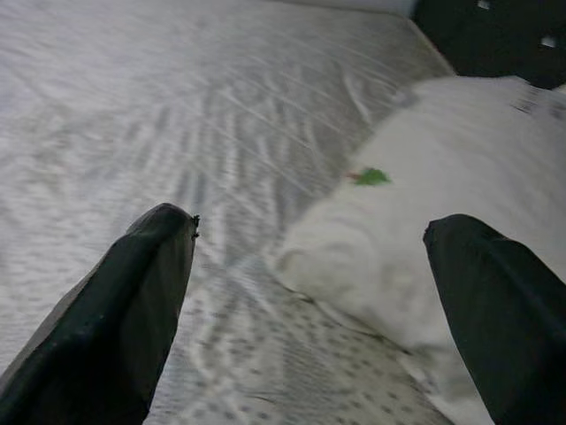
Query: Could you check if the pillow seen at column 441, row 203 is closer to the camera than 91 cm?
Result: Yep.
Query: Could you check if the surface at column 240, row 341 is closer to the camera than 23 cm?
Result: Nope.
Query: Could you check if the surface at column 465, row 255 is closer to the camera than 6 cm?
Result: Nope.
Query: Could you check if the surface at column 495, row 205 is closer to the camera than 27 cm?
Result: Nope.
